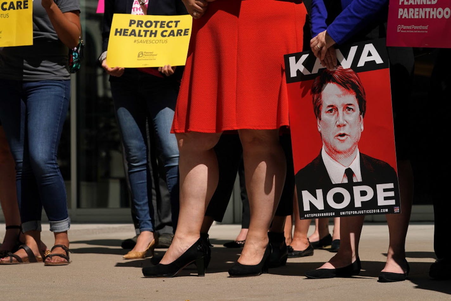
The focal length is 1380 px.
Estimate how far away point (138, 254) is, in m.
7.937
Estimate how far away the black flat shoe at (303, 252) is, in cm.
814.1
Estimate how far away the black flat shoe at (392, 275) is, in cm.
564.5
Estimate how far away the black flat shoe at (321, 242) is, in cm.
928.1
